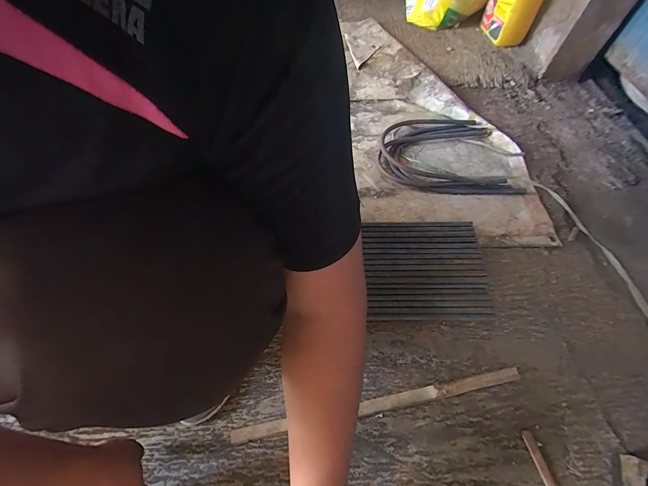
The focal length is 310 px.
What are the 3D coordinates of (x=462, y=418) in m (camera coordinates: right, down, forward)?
(0.202, 0.257, 0.450)

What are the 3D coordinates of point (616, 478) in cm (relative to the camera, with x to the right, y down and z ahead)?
(39.1, 31.5, 41.1)

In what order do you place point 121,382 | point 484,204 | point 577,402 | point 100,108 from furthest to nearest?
point 484,204 → point 577,402 → point 121,382 → point 100,108

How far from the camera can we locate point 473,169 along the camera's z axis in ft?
2.377

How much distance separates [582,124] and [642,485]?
77.0cm

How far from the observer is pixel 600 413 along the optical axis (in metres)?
0.454

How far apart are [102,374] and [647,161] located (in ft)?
3.620

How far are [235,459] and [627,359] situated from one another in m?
0.626

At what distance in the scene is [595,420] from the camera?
1.477 feet

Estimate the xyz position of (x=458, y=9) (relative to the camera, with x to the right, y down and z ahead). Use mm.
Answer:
(471, -819, 1079)

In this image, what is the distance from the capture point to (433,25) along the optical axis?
1.096 metres

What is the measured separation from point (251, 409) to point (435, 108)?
0.851m

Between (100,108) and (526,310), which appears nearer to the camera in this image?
(100,108)

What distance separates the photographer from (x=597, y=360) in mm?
499

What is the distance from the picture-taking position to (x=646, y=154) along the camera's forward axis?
0.734m

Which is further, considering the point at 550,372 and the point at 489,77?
the point at 489,77

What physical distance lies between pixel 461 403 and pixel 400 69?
3.063 feet

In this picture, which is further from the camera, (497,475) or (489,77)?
(489,77)

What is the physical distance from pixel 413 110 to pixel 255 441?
0.837 meters

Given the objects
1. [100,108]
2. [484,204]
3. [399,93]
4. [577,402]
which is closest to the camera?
[100,108]

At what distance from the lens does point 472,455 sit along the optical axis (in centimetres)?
42.8

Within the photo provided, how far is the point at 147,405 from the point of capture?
182 millimetres

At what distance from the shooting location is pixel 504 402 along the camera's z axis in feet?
1.519
